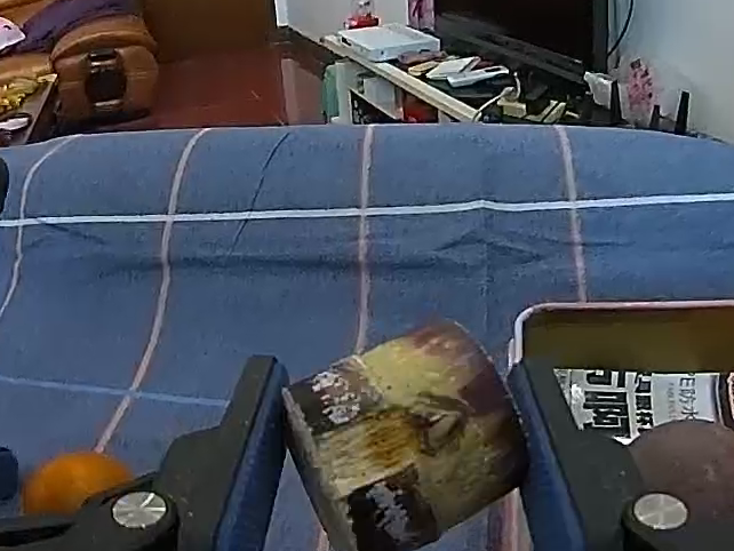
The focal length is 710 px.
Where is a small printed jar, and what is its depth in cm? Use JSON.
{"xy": [403, 460], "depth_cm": 9.3}
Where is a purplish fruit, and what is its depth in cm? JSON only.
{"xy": [700, 477], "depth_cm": 15.1}
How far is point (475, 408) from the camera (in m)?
0.097
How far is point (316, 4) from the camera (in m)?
3.700
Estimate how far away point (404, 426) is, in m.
0.095
